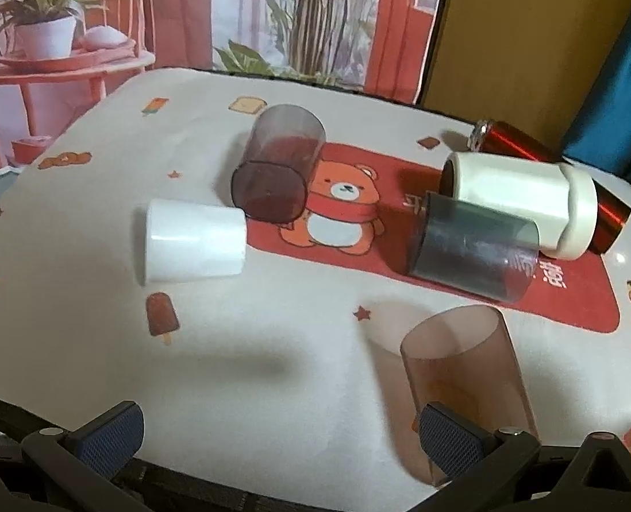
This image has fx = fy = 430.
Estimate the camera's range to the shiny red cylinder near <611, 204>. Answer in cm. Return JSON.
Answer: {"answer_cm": 36.2}
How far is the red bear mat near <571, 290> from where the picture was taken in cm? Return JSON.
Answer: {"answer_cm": 34.9}
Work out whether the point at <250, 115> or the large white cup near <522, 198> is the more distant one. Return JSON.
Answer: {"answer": "point at <250, 115>"}
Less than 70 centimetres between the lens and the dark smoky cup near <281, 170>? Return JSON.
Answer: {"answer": true}
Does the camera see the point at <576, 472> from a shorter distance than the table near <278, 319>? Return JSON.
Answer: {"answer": true}
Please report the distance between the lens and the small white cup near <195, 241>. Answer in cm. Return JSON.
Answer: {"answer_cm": 26.2}
